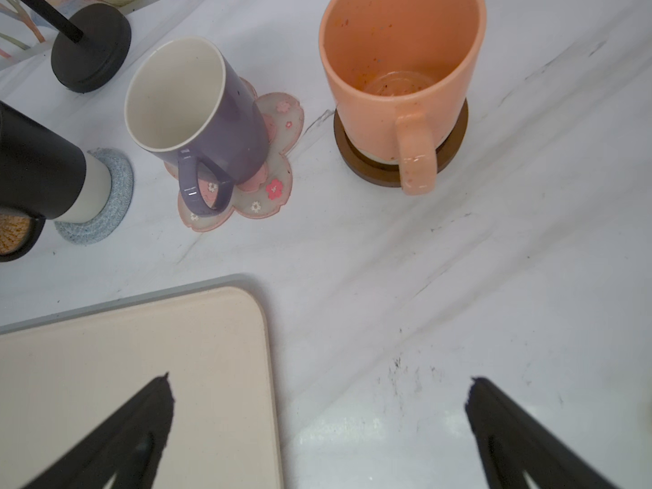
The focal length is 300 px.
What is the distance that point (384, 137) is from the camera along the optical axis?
187 mm

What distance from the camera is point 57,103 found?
1.218ft

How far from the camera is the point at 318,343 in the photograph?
0.25 metres

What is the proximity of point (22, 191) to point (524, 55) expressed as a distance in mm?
427

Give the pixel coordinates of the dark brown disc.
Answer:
(358,159)

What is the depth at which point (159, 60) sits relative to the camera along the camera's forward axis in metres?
0.22

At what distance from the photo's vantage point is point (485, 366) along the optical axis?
21.7cm

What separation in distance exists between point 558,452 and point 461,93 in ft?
0.53

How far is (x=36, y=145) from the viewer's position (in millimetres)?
242

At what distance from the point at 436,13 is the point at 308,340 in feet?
0.77

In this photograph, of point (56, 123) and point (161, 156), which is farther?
point (56, 123)

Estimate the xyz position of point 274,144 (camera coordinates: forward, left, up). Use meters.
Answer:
(0.283, 0.049, 0.090)

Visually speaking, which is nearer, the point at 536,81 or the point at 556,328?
the point at 556,328

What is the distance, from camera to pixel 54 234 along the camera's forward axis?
1.093 feet

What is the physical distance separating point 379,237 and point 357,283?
39 millimetres

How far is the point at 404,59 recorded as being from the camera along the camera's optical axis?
0.758 feet

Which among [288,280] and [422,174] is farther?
[288,280]

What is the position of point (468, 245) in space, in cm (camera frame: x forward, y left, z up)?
(23.2, -10.7, 0.0)
